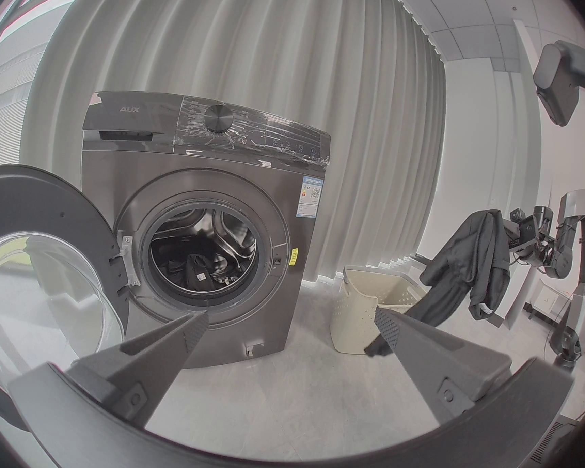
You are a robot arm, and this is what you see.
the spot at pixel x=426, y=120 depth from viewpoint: 135.8 cm
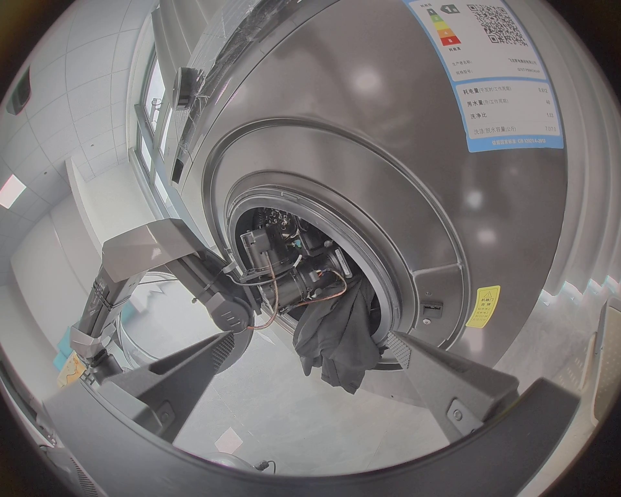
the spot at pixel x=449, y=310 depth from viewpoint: 12.2 cm
